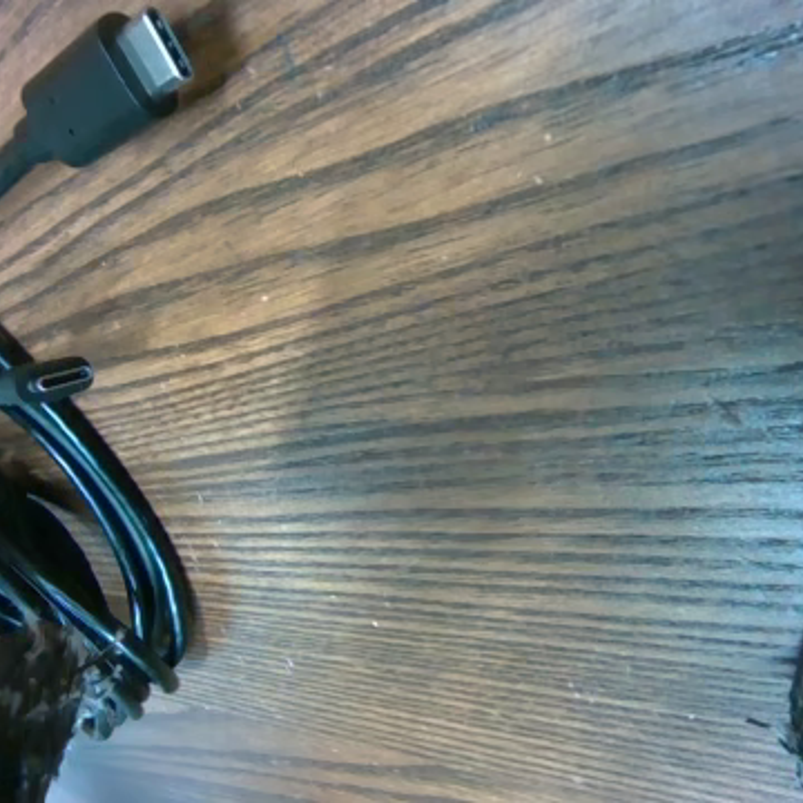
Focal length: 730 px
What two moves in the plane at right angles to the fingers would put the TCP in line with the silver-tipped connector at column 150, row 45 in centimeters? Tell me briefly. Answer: You'd go 3.6 cm left and 7.4 cm up.
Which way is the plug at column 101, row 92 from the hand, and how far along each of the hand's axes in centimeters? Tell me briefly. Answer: It needs 4.4 cm left, 6.8 cm up and 2.7 cm forward.
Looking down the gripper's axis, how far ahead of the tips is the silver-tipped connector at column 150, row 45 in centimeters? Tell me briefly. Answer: 2.5 cm in the pointing direction.
